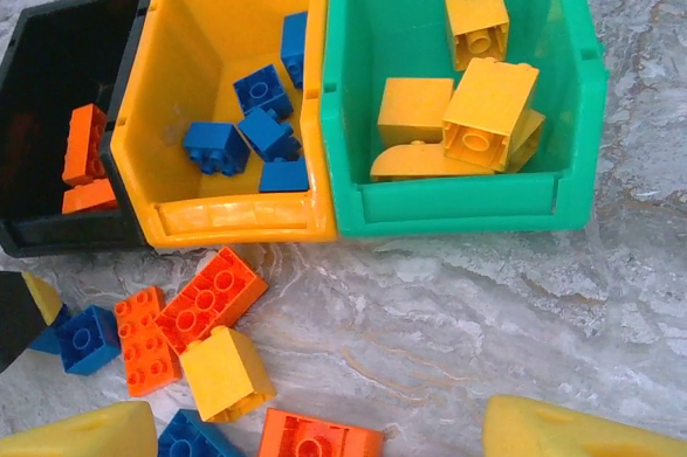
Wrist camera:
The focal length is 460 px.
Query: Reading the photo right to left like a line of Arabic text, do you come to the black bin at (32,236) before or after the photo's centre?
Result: After
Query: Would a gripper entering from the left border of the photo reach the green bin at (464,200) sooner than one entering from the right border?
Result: No
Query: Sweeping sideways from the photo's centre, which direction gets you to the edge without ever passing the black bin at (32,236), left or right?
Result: Right
